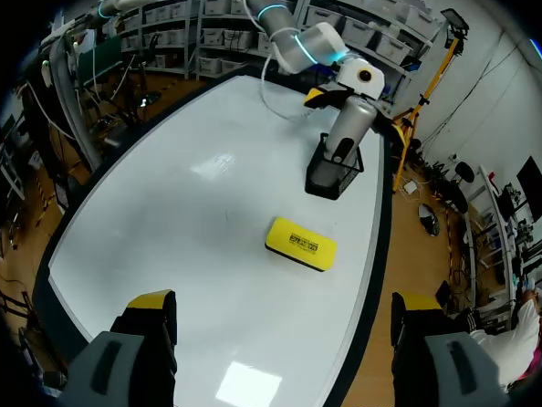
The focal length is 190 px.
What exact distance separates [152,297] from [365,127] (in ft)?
1.013

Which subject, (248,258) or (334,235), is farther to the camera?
(334,235)

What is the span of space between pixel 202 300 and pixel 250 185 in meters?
0.217

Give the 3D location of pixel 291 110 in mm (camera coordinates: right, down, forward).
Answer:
(57, -277, 526)

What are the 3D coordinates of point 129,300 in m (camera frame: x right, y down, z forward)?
(-0.226, 0.147, 0.211)

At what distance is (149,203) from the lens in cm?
30.4

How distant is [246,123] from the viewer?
458mm

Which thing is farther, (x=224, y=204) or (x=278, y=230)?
(x=224, y=204)

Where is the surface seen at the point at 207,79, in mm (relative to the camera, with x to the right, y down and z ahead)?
(-868, -1646, 2084)

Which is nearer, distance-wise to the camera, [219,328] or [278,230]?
[219,328]

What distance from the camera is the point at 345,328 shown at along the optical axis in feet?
0.798

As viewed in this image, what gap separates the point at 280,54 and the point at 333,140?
0.317 meters

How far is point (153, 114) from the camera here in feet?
5.312

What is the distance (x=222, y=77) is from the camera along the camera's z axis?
605 mm

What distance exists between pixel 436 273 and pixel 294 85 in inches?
73.78

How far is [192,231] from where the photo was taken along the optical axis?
0.294 m

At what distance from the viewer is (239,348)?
21.1cm

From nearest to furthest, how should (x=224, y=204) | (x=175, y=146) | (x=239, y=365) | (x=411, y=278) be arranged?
(x=239, y=365), (x=224, y=204), (x=175, y=146), (x=411, y=278)

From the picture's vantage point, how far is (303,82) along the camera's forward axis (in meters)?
0.678

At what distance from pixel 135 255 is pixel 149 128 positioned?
0.338 m

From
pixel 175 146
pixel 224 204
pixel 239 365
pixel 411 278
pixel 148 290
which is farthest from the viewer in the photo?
pixel 411 278

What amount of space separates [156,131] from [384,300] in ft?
4.940

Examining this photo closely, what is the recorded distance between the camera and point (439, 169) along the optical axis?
1.867m
